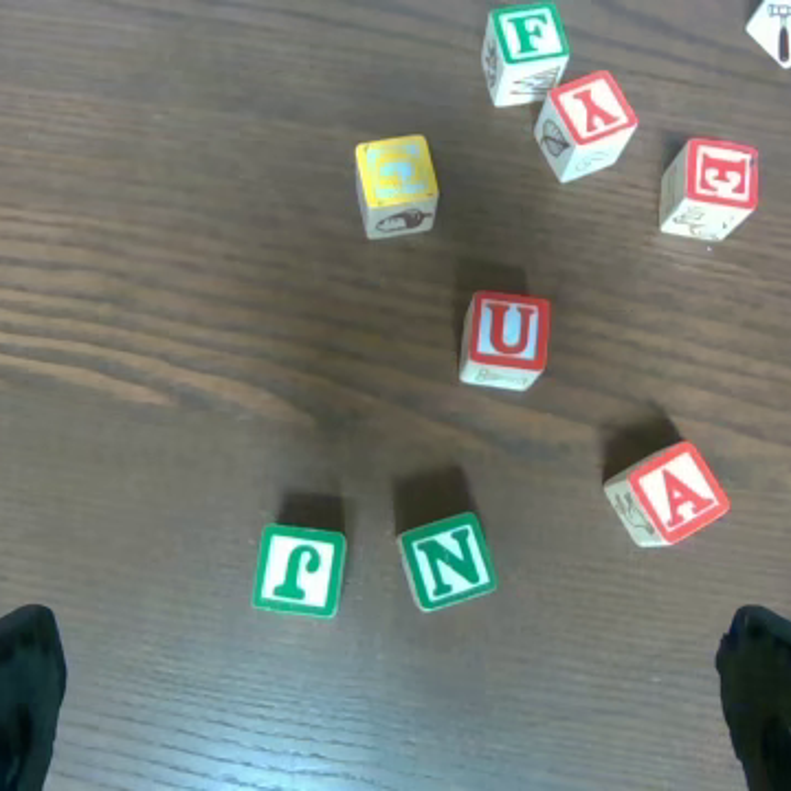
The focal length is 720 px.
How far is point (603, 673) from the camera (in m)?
0.28
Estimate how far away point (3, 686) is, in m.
0.08
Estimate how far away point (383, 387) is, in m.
0.30
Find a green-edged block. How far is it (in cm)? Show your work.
Pixel: (447, 556)
Opposite edges: (406, 575), (488, 549)
Span in the image = sqrt((488 - 406)^2 + (575 - 549)^2) = 86 px
Physical span ≈ 3.1 cm
Depth = focal length * physical span / span in the image = 720 * 3.1 / 86 = 26.0 cm
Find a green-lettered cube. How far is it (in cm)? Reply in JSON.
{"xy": [524, 42], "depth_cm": 31.1}
